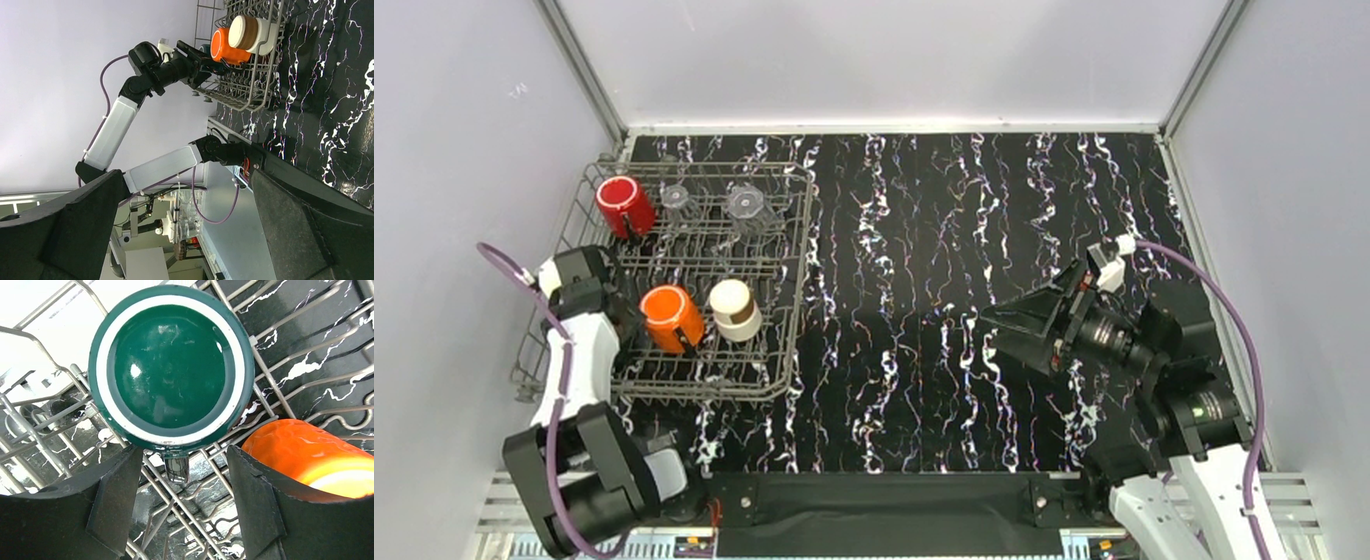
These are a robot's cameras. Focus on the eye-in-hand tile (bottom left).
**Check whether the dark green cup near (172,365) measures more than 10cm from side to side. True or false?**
False

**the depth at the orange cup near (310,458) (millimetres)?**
130

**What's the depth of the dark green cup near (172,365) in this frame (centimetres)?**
11.1

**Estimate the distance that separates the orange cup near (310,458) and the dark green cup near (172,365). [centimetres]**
9.3

